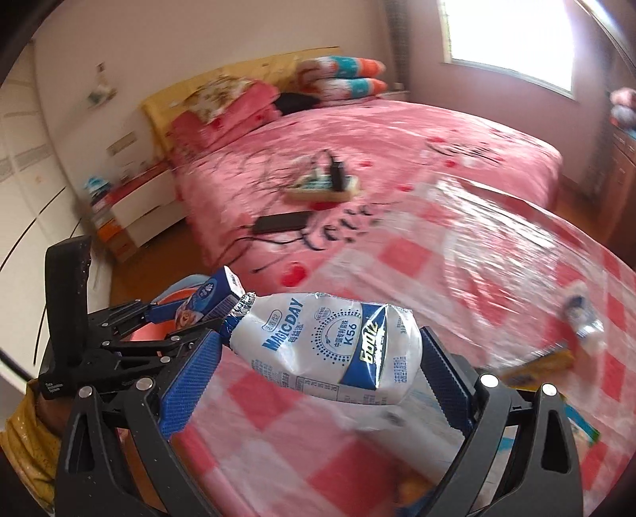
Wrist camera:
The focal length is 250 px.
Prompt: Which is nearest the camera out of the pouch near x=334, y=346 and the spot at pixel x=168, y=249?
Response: pouch near x=334, y=346

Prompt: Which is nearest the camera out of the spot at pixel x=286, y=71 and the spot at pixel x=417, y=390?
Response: spot at pixel x=417, y=390

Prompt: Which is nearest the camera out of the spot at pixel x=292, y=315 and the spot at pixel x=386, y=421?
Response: spot at pixel x=292, y=315

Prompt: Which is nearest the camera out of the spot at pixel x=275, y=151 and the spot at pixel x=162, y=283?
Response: spot at pixel x=275, y=151

